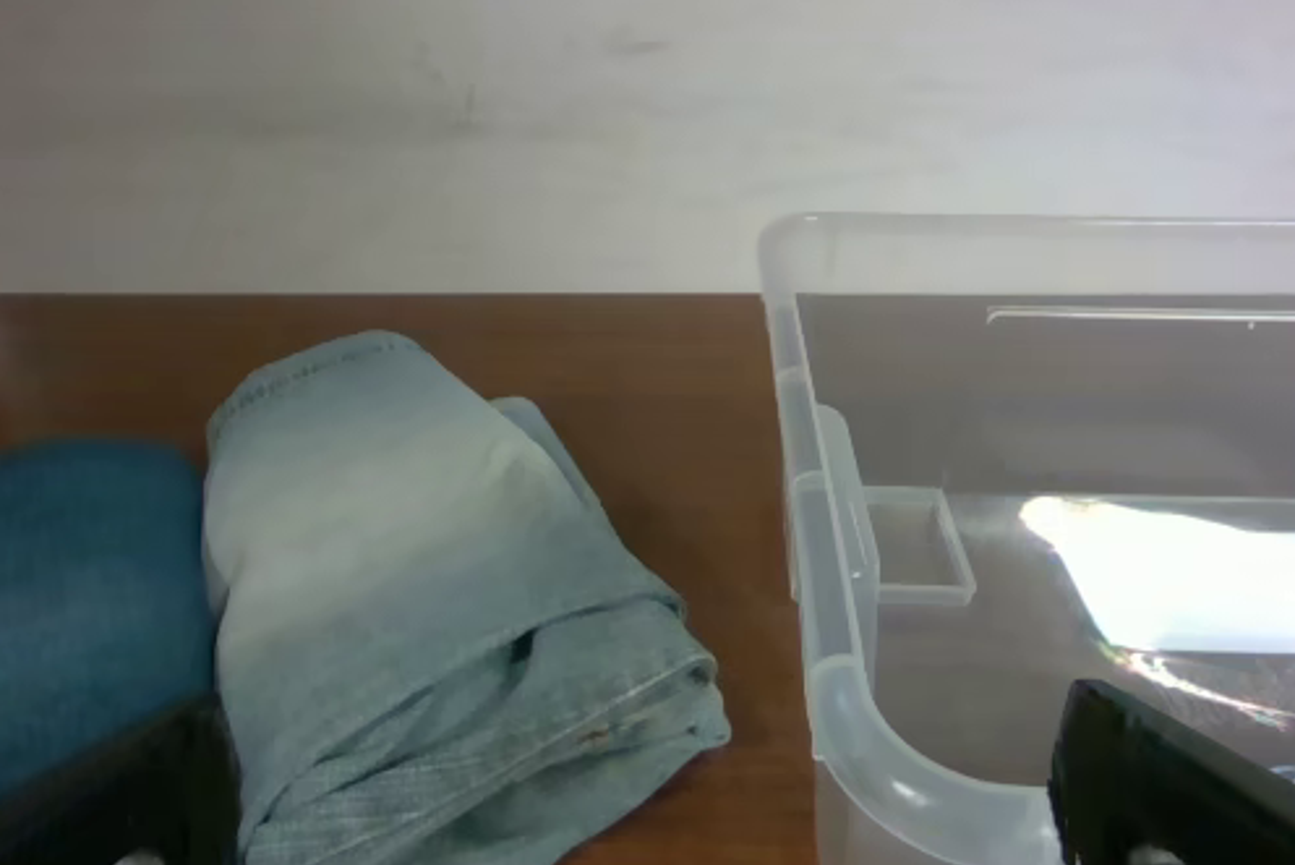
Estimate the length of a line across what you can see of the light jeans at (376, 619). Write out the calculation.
Actual span ~ 14.9 cm
Opposite edges: (221, 640), (659, 581)
Apparent span = sqrt((659 - 221)**2 + (640 - 581)**2) = 442 px
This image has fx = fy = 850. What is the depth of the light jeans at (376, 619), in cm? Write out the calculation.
Depth = focal length * actual span / apparent span = 850 * 14.9 / 442 = 28.7 cm
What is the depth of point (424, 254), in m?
0.62
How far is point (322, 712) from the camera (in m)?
0.24
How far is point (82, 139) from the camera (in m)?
0.58
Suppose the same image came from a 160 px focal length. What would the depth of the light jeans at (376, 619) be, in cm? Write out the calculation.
Depth = focal length * actual span / apparent span = 160 * 14.9 / 442 = 5.4 cm
